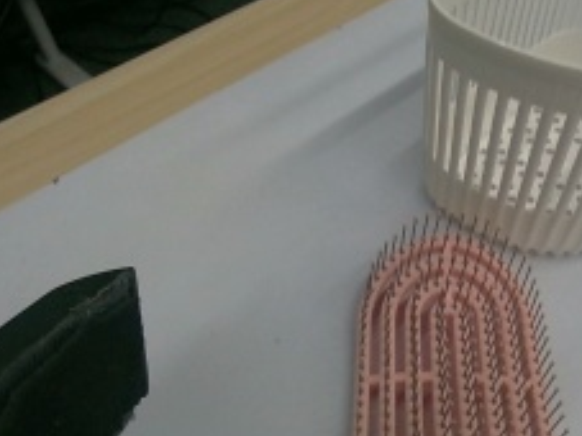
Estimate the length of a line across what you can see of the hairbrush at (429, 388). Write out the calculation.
Physical size: about 7.9 cm
Opposite edges: (355, 388), (557, 388)
Size in the image = 557 - 355 = 202 px
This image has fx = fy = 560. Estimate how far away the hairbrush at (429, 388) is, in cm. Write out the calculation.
Distance = focal length * physical size / size in the image = 560 * 7.9 / 202 = 21.9 cm
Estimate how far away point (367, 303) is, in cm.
22.5
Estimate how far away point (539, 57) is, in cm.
17.4
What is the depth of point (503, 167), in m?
0.218
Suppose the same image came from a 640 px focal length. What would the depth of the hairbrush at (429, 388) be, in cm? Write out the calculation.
Distance = focal length * physical size / size in the image = 640 * 7.9 / 202 = 25.0 cm
